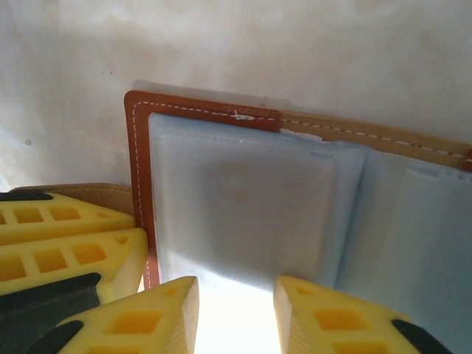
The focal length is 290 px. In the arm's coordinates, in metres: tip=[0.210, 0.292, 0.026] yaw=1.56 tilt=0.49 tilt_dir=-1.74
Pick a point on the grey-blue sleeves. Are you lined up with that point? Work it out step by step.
Grey-blue sleeves: at (243, 184)
Going straight down, the gripper lands at: (247, 277)
Offset right in the image ≈ -0.001 m
Offset up in the image ≈ 0.034 m
Image right, in the arm's axes = (cos(yaw), sin(yaw)) = (cos(1.56), sin(1.56)) = (0.011, 1.000)
Image up, in the arm's axes = (-sin(yaw), cos(yaw)) = (-1.000, 0.011)
Move = offset right × image right + offset up × image up = -0.001 × (0.011, 1.000) + 0.034 × (-1.000, 0.011) = (-0.034, -0.001) m
New position = tip + move = (0.210, 0.292) + (-0.034, -0.001) = (0.176, 0.291) m
Distance to move = √((-0.034)² + (-0.001)²) = 0.034 m
Lined up (within 0.02 m)? 0.034 ≥ 0.02, so no
